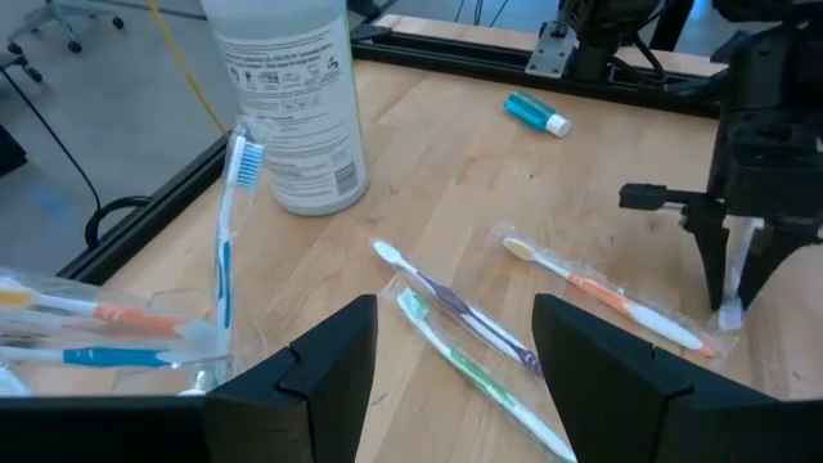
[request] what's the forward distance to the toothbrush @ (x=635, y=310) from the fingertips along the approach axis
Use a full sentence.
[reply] Looking down the gripper's axis, the fingertips are behind the toothbrush @ (x=635, y=310) by 20.2 centimeters.
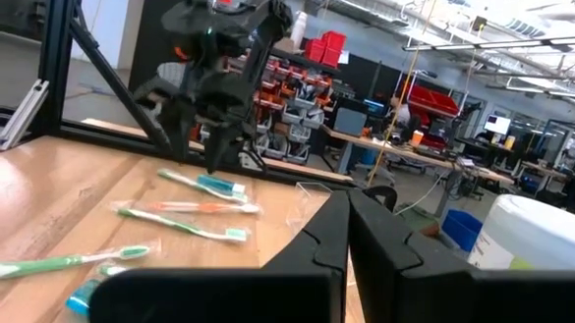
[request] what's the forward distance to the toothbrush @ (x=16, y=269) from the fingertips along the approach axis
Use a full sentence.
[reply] Looking down the gripper's axis, the fingertips are behind the toothbrush @ (x=16, y=269) by 14.2 centimeters.
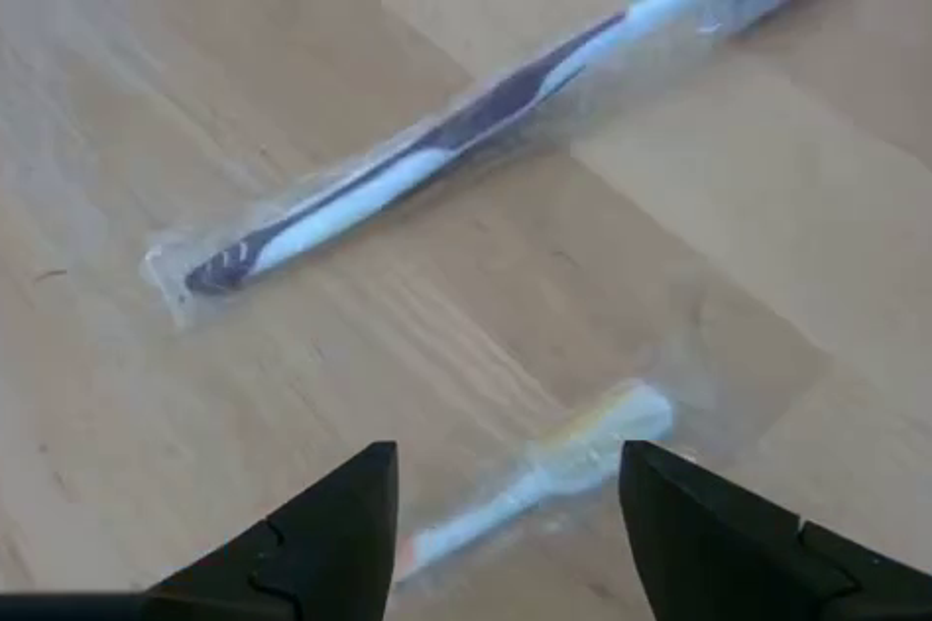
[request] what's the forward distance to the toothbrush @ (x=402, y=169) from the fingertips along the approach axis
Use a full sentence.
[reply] Looking down the gripper's axis, the fingertips are behind the toothbrush @ (x=402, y=169) by 7.3 centimeters.
